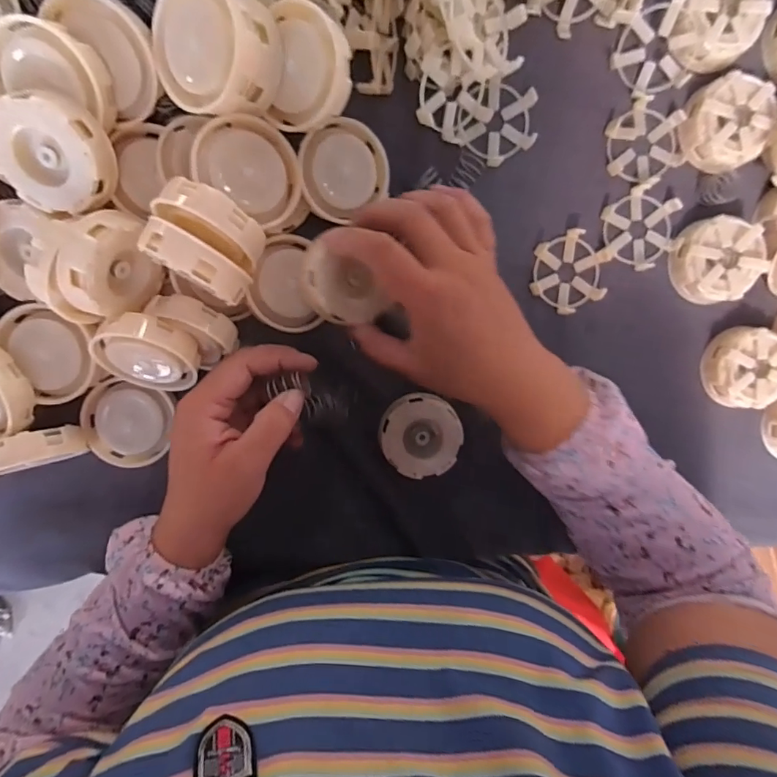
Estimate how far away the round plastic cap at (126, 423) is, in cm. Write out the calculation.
Edges: (79, 422), (171, 422)
Physical span ~ 7.0 cm
Span in the image = 171 - 79 = 92 px
Focal length ~ 480 px
Distance from the camera = focal length * physical span / span in the image = 480 * 7.0 / 92 = 36.5 cm
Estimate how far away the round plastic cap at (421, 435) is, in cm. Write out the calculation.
Edges: (421, 392), (421, 479)
Physical span ~ 7.0 cm
Span in the image = 479 - 392 = 87 px
Distance from the camera = focal length * physical span / span in the image = 480 * 7.0 / 87 = 38.6 cm
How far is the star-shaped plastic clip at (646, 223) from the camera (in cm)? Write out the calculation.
Edges: (646, 185), (616, 260)
Physical span ~ 6.5 cm
Span in the image = sqrt((646 - 616)**2 + (260 - 185)**2) = 81 px
Distance from the camera = focal length * physical span / span in the image = 480 * 6.5 / 81 = 38.5 cm
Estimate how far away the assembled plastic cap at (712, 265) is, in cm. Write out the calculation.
Edges: (667, 262), (769, 262)
Physical span ~ 8.2 cm
Span in the image = 769 - 667 = 102 px
Distance from the camera = focal length * physical span / span in the image = 480 * 8.2 / 102 = 38.6 cm
